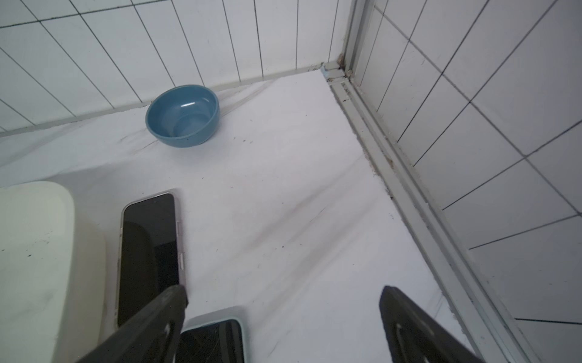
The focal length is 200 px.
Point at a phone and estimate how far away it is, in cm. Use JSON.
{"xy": [150, 262], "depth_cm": 25.2}
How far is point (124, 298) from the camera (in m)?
0.23
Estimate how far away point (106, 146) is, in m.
0.36
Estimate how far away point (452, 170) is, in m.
0.30
